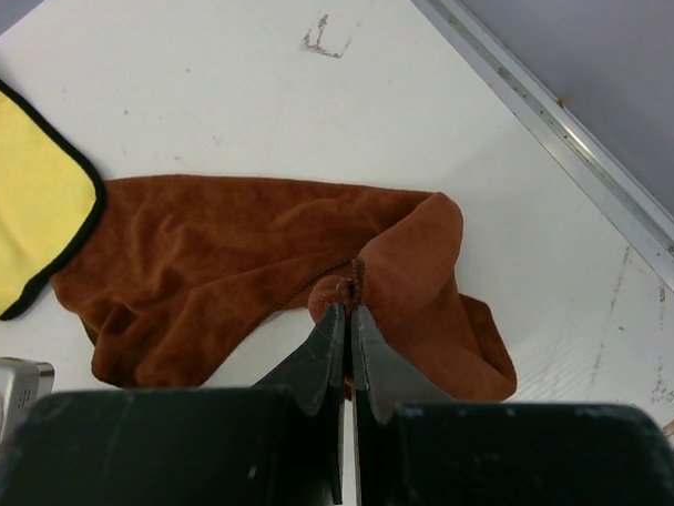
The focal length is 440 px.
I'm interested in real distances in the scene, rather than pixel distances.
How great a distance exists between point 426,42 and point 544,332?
26.9 cm

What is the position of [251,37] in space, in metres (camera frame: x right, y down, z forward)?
(-0.084, -0.211, 0.432)

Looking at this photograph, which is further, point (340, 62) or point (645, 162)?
point (340, 62)

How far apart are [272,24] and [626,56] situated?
1.013 feet

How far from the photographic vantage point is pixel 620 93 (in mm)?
333

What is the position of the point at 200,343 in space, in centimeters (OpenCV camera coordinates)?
(-11.7, 7.7, 37.3)

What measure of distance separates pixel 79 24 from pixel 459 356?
519mm

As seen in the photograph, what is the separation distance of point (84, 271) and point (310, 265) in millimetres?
228

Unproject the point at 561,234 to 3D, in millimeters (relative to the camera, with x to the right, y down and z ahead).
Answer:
(177, -14, 336)

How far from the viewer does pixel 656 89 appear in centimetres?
30.3

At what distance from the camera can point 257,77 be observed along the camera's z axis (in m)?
0.422

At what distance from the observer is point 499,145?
360mm

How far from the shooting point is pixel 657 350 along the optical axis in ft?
1.006

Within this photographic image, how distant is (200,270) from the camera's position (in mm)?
383

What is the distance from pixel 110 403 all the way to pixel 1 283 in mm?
513

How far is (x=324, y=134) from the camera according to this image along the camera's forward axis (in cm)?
39.6

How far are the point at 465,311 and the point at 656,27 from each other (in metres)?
0.226

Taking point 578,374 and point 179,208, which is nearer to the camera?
point 578,374

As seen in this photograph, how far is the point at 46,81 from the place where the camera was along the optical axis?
1.570ft

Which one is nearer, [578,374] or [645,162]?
[578,374]

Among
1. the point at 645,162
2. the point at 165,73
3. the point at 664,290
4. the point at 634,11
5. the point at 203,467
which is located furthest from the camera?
the point at 165,73

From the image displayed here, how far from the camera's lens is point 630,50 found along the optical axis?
0.993 ft

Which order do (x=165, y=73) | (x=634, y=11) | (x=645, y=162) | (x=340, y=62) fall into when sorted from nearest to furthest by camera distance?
1. (x=634, y=11)
2. (x=645, y=162)
3. (x=340, y=62)
4. (x=165, y=73)
